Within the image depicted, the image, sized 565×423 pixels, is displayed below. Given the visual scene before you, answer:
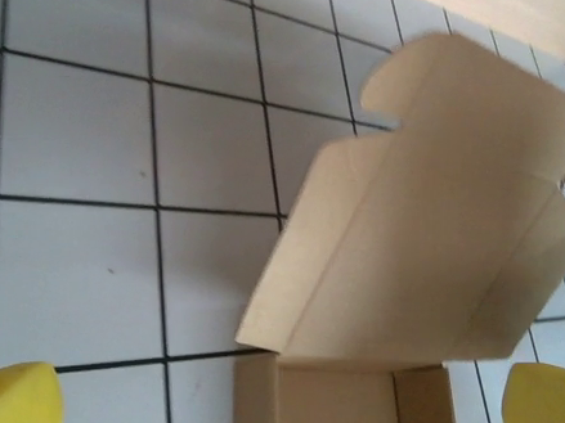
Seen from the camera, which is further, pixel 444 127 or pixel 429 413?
pixel 429 413

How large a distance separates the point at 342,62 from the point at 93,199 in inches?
11.54

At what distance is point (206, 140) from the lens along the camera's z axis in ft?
1.267

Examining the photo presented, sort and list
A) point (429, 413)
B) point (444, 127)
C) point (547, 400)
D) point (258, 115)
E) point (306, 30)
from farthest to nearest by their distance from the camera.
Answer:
point (306, 30) → point (258, 115) → point (429, 413) → point (444, 127) → point (547, 400)

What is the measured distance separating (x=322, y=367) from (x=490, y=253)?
134 millimetres

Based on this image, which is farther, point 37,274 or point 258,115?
point 258,115

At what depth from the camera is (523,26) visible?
713 mm

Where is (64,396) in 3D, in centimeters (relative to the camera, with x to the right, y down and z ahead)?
(-12.1, 10.3, 28.0)

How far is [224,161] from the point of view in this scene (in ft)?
1.278

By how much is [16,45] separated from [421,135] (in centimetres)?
26.3

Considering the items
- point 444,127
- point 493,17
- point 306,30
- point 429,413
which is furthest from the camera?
point 493,17

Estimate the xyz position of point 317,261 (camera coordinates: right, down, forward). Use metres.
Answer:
(0.018, 0.026, 0.268)

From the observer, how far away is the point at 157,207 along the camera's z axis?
1.137ft

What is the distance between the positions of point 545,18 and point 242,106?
1.702 ft

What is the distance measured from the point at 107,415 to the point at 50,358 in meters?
0.046

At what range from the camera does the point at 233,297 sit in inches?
14.09

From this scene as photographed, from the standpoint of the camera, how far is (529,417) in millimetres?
86

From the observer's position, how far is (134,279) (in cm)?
32.3

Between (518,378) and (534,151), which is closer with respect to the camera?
(518,378)

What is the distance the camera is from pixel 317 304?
0.284 m

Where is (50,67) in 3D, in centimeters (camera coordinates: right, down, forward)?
(-15.5, -9.6, 33.4)

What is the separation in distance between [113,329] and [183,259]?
0.215ft

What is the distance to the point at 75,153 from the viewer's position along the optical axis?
326mm
